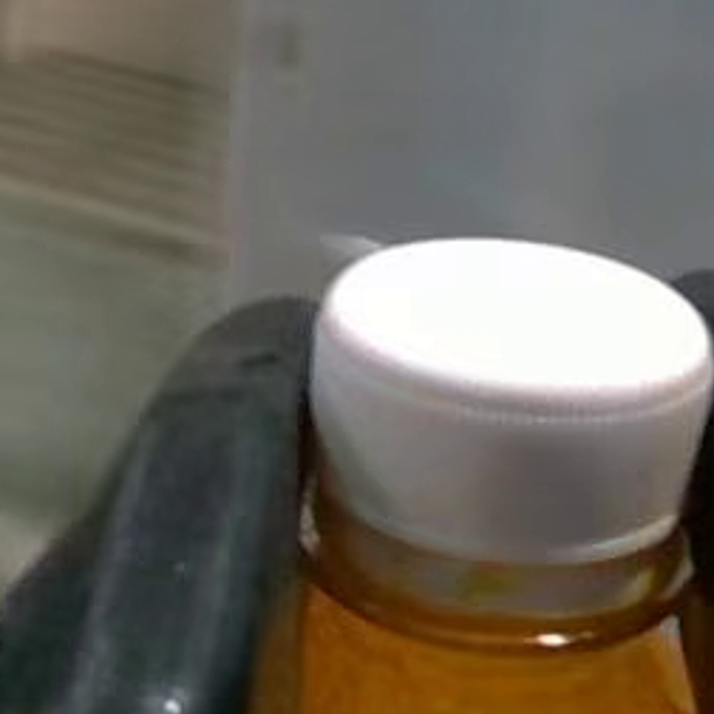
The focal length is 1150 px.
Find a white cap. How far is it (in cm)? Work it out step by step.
Location: (508, 389)
Endpoints: (313, 383), (702, 422)
Apparent span = √((702 − 313)² + (422 − 383)²) = 391 px
Actual span ≈ 2.6 cm
Distance = focal length × actual span / apparent span = 1150 × 2.6 / 391 = 7.6 cm
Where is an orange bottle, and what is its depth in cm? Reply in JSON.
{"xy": [463, 480], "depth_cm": 7.2}
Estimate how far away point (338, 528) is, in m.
0.078
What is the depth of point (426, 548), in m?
0.074
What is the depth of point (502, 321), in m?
0.078
